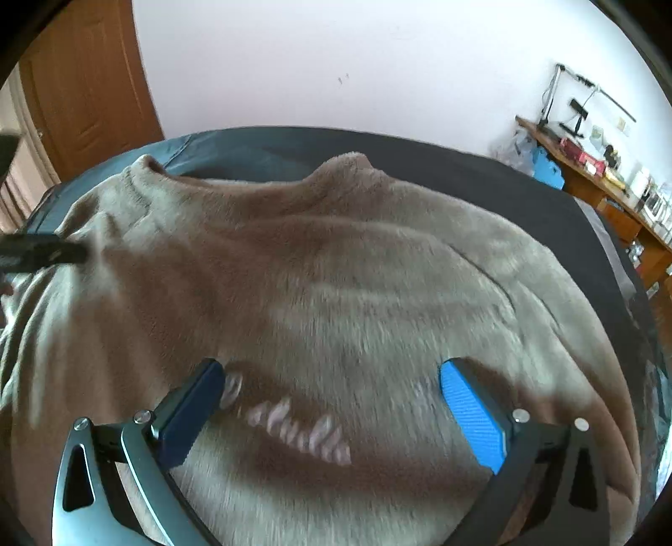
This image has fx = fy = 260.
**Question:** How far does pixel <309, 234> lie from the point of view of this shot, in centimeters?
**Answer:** 13.6 centimeters or so.

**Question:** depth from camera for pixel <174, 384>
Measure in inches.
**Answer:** The depth is 3.7 inches.

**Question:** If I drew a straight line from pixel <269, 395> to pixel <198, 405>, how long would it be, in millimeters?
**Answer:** Straight line: 30 millimeters.

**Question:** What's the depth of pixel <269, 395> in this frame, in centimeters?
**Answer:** Estimated at 9.6 centimeters.

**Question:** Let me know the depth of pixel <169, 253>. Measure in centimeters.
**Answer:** Somewhere near 13.3 centimeters.

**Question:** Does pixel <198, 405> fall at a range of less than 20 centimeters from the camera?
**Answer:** yes

